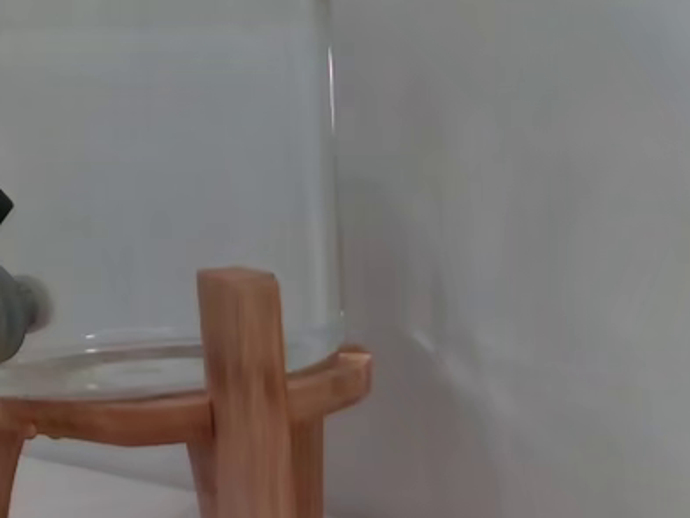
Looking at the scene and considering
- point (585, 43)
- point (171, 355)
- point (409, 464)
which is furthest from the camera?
point (409, 464)

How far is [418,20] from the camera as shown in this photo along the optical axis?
18.77 inches

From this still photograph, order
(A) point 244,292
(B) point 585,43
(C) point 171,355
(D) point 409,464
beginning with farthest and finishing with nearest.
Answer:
(D) point 409,464, (B) point 585,43, (C) point 171,355, (A) point 244,292

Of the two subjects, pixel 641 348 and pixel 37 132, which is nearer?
pixel 37 132

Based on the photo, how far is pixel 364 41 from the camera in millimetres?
493

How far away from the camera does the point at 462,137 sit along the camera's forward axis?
0.473m

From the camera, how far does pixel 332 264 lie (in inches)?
15.08

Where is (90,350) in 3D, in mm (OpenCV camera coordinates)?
(-82, 29, 339)

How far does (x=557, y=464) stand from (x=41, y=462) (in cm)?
35.0

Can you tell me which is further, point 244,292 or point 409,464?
point 409,464

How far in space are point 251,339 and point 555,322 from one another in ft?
0.642

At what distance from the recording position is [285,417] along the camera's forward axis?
0.314m

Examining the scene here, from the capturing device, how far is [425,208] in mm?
489

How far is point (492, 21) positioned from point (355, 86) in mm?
72

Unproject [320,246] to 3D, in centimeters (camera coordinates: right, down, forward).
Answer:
(-0.9, -0.4, 37.3)

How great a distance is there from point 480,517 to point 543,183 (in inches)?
6.25

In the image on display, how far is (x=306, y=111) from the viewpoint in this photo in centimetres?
36.4

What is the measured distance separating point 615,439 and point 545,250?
86mm

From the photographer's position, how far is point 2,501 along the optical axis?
414 millimetres

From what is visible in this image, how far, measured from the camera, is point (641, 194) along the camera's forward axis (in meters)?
0.434

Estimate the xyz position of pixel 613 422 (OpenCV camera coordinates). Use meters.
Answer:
(0.113, 0.069, 0.454)

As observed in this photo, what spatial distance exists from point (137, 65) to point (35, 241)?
2.53 inches

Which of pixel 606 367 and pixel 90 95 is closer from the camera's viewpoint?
pixel 90 95
